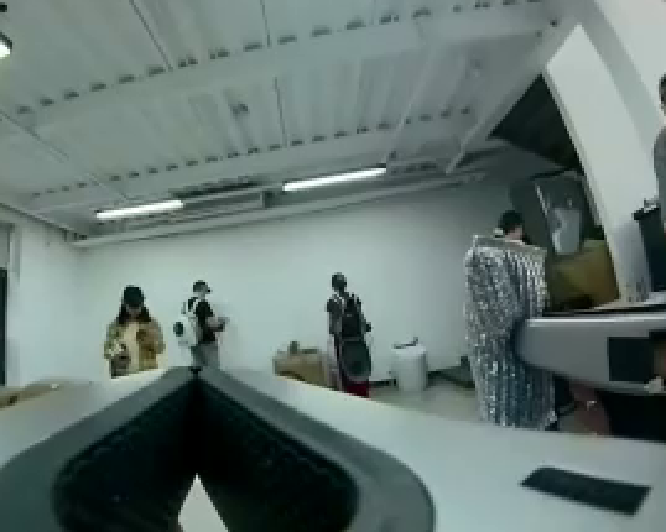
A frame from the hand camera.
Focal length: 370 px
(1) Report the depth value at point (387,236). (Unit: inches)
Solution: Looks like 204.8 in.
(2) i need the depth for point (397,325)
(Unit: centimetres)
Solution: It's roughly 518.1 cm from the lens.
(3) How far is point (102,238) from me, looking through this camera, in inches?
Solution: Somewhere near 173.6 in.
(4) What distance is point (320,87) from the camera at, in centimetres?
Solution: 290.1 cm, roughly.
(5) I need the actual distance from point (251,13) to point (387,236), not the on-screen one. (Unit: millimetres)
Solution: Around 3701 mm.
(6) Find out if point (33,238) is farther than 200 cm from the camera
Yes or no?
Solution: yes
